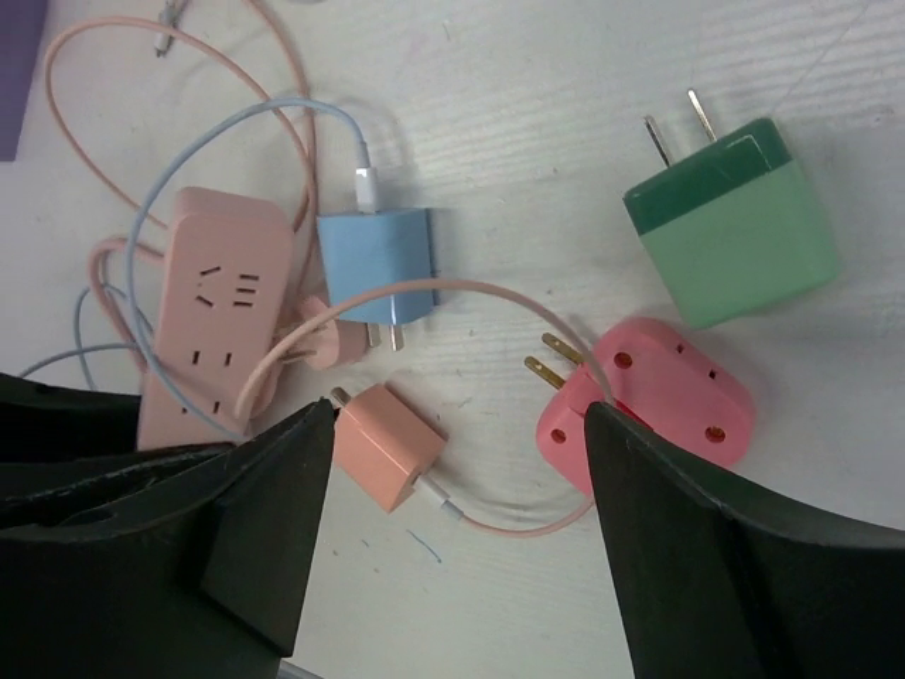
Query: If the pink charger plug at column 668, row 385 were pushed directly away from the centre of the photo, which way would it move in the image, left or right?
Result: Right
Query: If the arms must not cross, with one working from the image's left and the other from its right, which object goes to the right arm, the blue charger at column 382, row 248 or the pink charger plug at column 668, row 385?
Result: The pink charger plug
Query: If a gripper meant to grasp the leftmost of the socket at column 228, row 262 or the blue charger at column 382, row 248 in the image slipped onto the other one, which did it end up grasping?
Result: The blue charger
